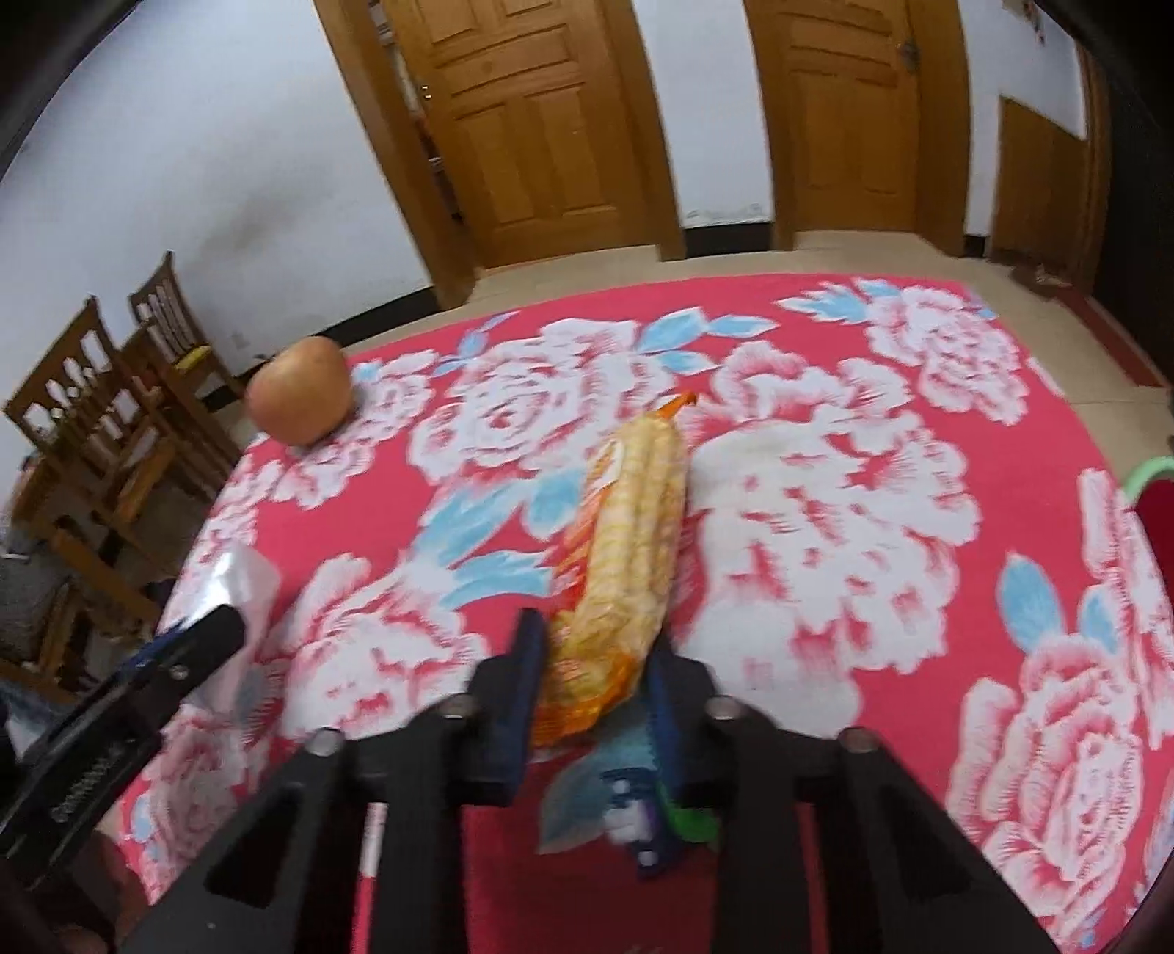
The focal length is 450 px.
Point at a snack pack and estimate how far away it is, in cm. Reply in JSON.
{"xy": [617, 551], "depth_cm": 11.1}
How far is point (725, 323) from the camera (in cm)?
22.1
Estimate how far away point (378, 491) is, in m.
0.20
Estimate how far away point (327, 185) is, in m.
1.14
